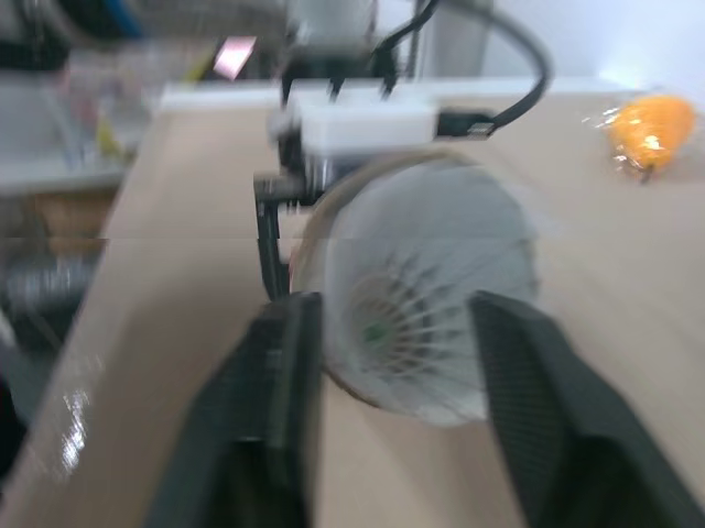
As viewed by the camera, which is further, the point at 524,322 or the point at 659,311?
the point at 659,311

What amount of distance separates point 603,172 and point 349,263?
0.439 m

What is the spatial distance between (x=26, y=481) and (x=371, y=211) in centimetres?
20.4

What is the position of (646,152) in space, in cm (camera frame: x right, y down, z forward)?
(29.6, -11.6, 43.7)

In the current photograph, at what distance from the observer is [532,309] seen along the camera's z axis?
8.0 centimetres

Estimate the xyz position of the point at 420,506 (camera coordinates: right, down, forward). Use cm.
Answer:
(2.7, 10.2, 18.1)

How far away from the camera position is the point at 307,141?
0.528 feet

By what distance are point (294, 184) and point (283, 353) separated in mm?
149

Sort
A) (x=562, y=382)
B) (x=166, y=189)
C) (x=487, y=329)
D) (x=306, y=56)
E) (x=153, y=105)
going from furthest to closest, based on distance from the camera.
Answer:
(x=153, y=105)
(x=166, y=189)
(x=306, y=56)
(x=487, y=329)
(x=562, y=382)

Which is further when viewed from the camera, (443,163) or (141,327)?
(141,327)

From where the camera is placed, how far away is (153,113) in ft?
2.008

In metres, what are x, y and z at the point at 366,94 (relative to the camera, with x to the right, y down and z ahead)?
(0.004, -0.073, 0.182)

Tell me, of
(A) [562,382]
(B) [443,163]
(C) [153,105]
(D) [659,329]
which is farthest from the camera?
(C) [153,105]

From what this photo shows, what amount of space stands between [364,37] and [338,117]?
0.292 ft

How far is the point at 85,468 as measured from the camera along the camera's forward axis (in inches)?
7.75

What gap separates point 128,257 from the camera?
330 mm

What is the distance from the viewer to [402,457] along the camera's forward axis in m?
0.199

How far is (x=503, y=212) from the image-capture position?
0.124 m

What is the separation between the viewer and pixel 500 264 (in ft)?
0.416

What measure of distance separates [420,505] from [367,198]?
5.45 inches

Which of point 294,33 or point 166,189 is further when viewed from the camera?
point 166,189

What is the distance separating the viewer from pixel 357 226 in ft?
0.378
